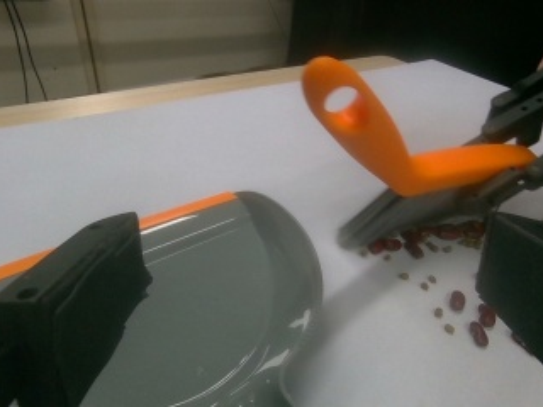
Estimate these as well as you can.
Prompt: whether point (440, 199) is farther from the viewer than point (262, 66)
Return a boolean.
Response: false

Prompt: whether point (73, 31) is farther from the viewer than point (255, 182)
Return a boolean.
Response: true

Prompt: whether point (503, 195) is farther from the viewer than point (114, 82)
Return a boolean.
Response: false

